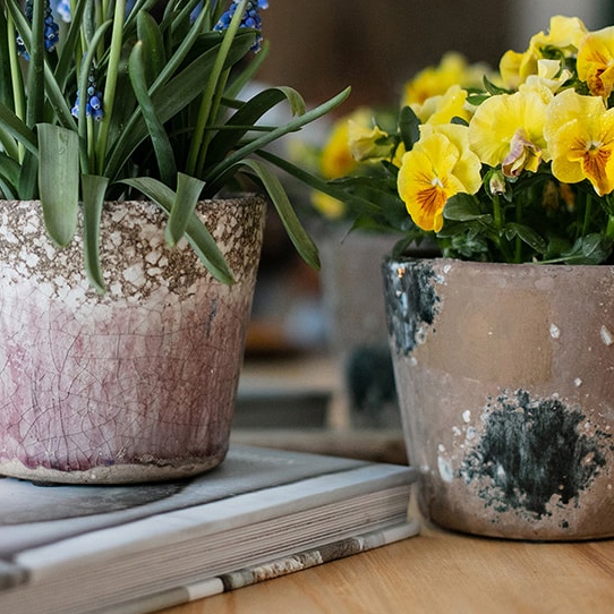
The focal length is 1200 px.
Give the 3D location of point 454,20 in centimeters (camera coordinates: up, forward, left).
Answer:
(25, 106, -13)

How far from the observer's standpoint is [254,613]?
0.64 meters

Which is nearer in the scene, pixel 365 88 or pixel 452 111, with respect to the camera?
pixel 452 111

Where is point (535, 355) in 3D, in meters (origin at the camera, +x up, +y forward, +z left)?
(-0.03, 0.74, -0.14)

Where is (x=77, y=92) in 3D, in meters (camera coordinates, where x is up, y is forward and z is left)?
(0.14, 0.76, 0.15)

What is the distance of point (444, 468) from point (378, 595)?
131 millimetres

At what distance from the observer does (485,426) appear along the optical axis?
29.8 inches

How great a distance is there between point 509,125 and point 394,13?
1.21 ft

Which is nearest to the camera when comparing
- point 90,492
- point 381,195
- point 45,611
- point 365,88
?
point 45,611

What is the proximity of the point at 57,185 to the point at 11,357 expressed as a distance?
0.41ft

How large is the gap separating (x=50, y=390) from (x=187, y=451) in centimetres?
9

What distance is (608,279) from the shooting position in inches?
28.6

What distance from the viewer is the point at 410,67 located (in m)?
1.06

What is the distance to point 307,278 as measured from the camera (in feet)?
3.52

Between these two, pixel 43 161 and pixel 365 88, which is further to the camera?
pixel 365 88

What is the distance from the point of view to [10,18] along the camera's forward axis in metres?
0.73

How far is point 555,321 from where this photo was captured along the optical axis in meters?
0.73

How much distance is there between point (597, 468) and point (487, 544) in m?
0.08

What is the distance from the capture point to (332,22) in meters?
1.05

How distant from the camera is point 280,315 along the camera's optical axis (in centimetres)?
108

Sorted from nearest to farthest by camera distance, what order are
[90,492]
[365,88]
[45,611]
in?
[45,611]
[90,492]
[365,88]

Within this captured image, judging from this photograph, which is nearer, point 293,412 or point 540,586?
point 540,586

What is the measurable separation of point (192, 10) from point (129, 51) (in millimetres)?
48
